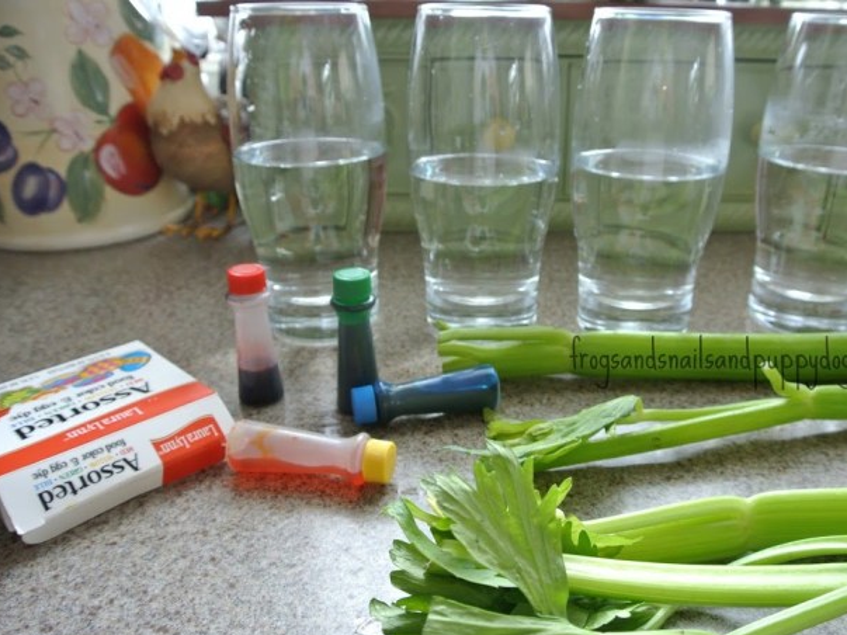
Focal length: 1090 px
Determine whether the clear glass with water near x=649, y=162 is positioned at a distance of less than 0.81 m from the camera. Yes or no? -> Yes.
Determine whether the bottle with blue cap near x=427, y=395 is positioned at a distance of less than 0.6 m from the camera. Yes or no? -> Yes.
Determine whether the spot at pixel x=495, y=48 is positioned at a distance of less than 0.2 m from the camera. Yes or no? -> No.
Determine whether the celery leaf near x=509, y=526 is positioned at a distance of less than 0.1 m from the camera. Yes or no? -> No.
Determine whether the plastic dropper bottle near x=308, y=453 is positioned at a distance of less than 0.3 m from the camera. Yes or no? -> No.
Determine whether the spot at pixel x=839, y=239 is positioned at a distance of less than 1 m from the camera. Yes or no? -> Yes.
